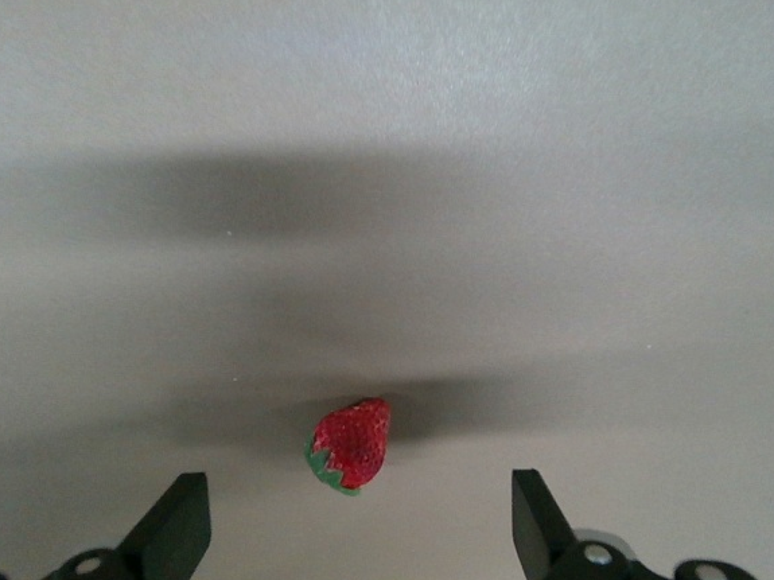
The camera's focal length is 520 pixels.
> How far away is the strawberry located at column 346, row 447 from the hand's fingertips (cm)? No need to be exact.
4 cm.
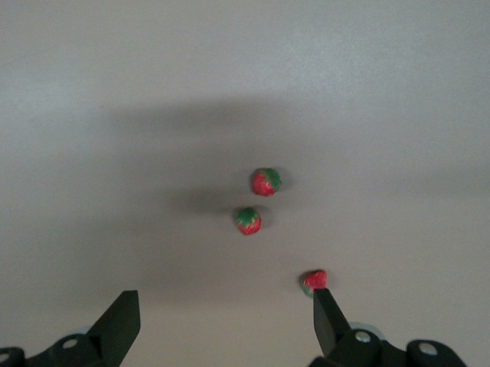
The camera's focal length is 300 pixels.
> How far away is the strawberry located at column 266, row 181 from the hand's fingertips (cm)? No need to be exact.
20 cm.
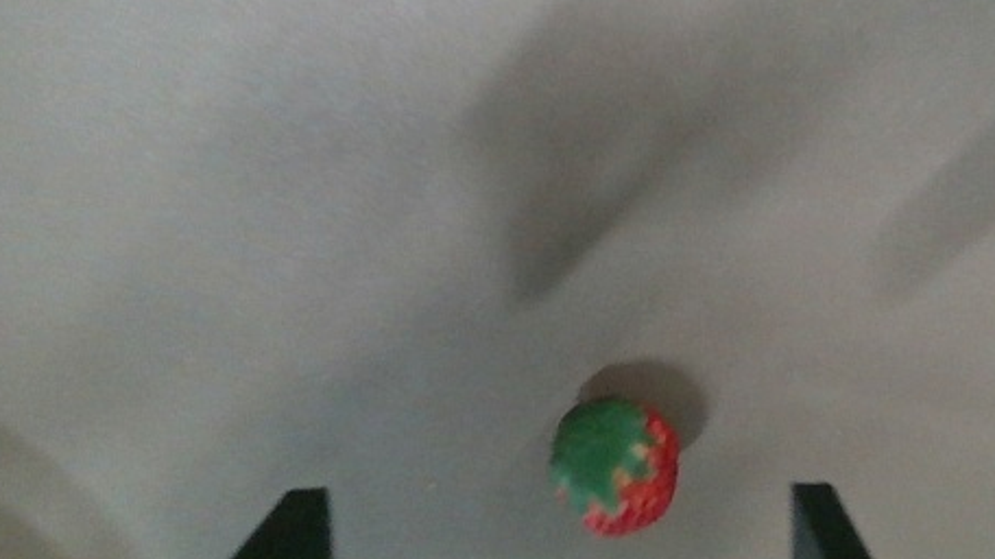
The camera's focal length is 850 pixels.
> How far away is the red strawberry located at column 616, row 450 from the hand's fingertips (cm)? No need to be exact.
3 cm.
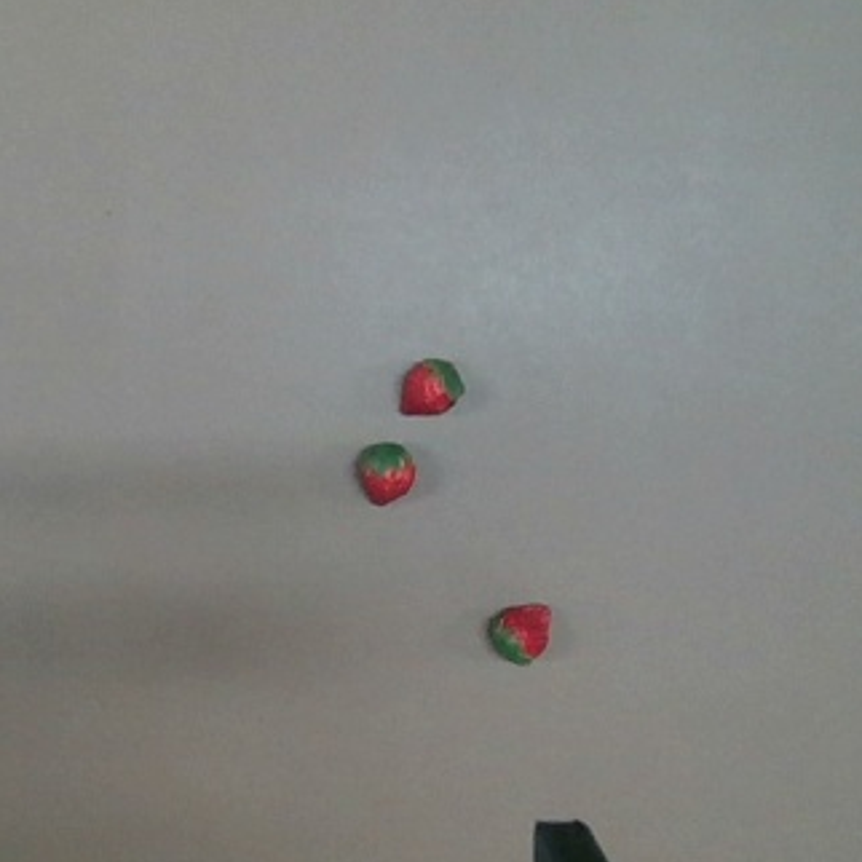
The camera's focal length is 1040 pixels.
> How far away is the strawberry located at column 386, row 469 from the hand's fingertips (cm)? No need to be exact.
44 cm.
